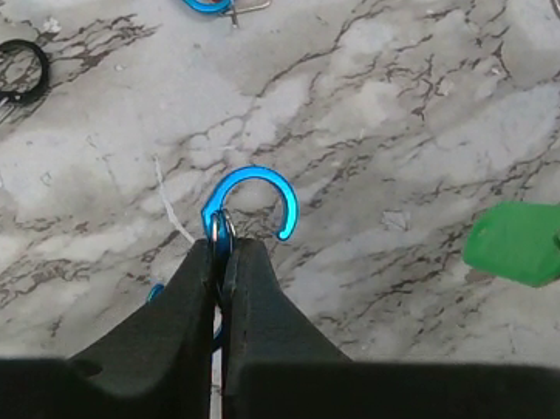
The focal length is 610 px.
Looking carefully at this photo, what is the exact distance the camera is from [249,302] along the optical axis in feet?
0.330

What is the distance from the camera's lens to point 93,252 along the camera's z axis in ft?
0.709

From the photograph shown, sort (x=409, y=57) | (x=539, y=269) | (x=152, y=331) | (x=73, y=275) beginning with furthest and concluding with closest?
(x=409, y=57) > (x=73, y=275) > (x=539, y=269) > (x=152, y=331)

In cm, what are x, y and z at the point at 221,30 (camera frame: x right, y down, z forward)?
(-2.2, -6.8, 22.6)

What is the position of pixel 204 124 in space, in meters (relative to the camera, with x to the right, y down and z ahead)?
(-0.028, -0.032, 0.224)

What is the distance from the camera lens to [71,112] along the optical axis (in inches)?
8.52

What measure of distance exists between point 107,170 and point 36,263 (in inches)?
1.63

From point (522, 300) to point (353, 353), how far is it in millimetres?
70

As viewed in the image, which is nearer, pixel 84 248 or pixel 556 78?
pixel 84 248

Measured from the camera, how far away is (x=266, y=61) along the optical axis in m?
0.228

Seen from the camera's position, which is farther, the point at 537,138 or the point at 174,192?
the point at 537,138

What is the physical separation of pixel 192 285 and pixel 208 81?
132 millimetres

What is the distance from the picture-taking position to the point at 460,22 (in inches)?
9.45

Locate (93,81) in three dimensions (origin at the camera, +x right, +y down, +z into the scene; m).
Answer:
(-0.069, -0.047, 0.218)

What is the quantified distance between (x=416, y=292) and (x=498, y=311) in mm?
34

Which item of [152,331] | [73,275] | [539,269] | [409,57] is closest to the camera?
[152,331]

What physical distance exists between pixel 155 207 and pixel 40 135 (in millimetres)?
49

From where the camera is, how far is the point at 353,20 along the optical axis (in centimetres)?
23.4

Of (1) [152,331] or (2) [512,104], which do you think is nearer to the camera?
(1) [152,331]

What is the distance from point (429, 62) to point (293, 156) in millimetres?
66

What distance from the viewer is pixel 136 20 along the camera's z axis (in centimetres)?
22.1

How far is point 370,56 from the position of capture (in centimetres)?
23.4

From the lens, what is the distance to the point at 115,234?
21.8 centimetres
